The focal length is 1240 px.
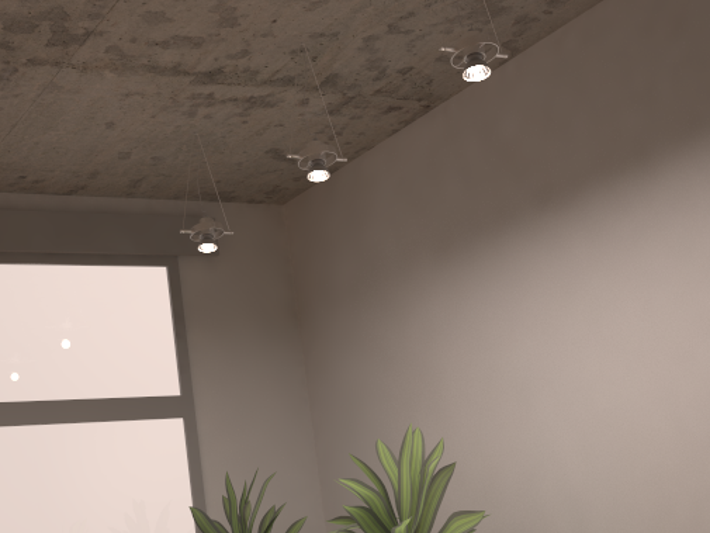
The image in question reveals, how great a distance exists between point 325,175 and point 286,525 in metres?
2.04

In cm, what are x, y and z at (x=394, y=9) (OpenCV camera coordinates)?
(12, -82, 408)

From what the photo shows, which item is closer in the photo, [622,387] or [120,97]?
[622,387]

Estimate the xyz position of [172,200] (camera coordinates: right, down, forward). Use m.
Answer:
(-0.83, -0.30, 5.65)

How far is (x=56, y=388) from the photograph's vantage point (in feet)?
16.7

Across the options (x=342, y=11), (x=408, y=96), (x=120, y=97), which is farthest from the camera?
(x=408, y=96)

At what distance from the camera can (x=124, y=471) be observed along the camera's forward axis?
5.15 metres

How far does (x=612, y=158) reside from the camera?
421cm

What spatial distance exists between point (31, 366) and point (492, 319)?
6.23 feet

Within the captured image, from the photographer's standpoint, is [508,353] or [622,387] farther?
[508,353]

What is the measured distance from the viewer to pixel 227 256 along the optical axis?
5.72 meters

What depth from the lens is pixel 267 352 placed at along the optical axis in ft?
18.7

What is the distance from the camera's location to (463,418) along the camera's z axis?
481 cm

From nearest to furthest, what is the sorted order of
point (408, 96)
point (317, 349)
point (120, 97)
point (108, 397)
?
point (120, 97) < point (408, 96) < point (108, 397) < point (317, 349)

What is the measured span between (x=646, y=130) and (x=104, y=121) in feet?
6.30

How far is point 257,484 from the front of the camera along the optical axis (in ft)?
18.0

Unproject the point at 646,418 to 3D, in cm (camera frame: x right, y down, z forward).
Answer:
(92, 49, 406)

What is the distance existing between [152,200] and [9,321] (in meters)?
0.92

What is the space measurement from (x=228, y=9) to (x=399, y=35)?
0.67m

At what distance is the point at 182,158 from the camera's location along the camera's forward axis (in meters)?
5.12

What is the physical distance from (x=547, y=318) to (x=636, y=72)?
34.7 inches

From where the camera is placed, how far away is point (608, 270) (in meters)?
4.21
